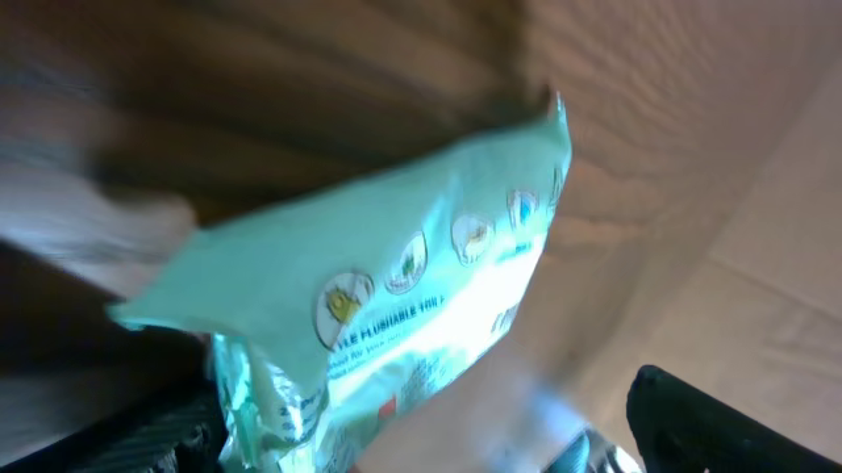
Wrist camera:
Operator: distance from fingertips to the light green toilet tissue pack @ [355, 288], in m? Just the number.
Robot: 0.030
